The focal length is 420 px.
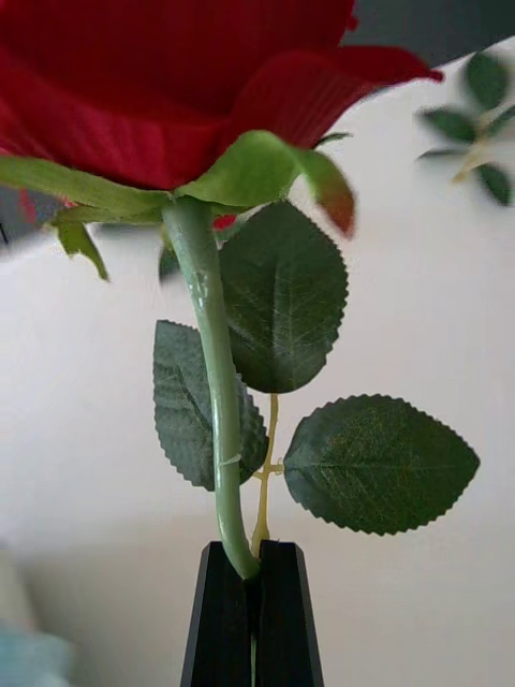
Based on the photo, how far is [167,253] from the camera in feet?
1.19

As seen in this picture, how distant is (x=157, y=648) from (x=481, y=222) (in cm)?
45.3

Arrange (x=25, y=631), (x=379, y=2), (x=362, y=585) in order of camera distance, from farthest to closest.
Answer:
(x=379, y=2), (x=362, y=585), (x=25, y=631)

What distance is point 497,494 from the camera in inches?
13.55

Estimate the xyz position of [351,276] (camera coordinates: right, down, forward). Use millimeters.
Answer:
(84, -59, 367)

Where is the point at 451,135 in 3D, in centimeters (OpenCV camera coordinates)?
(17.7, -18.8, 37.7)

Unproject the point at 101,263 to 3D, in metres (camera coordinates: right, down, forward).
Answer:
(-0.135, -0.070, 0.367)

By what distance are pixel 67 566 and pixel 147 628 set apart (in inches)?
3.27

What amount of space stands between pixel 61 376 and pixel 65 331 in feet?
0.13

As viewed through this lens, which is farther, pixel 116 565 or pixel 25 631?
pixel 116 565

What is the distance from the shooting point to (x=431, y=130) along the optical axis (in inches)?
14.94

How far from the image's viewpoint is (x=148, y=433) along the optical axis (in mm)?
355

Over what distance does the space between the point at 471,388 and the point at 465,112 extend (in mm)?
251

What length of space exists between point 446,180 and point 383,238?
3.16 inches

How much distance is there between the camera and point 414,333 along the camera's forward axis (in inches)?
14.20

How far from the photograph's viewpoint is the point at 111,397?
359mm

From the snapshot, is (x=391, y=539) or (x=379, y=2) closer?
(x=391, y=539)

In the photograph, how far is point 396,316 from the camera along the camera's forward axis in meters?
0.36

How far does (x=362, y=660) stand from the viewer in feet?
1.09

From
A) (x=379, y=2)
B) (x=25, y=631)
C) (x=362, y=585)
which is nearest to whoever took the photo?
(x=25, y=631)

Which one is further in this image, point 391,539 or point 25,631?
point 391,539

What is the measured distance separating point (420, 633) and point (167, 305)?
1.113 feet

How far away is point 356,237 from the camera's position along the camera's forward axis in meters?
0.37
